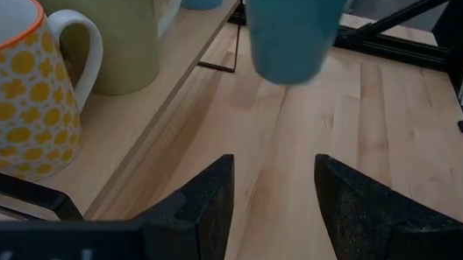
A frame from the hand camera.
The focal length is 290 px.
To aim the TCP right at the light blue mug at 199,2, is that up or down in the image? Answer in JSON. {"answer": "up"}
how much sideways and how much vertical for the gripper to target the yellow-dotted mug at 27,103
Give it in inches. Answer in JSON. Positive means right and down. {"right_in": -5.4, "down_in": -0.4}
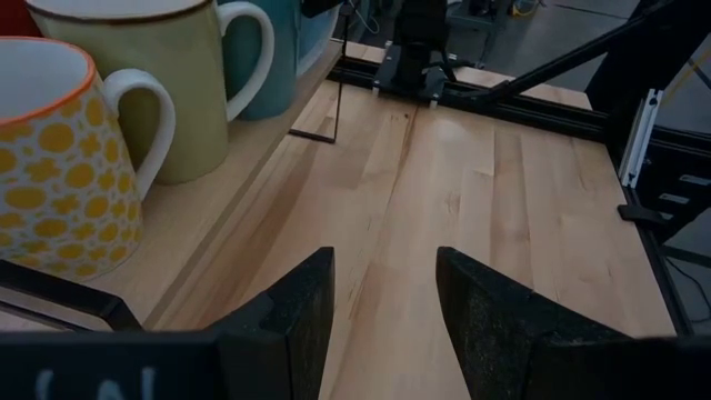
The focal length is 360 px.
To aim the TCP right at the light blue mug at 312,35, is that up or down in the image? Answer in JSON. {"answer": "up"}
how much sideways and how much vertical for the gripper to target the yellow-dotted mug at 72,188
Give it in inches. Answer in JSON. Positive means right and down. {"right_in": -5.4, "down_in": -0.3}
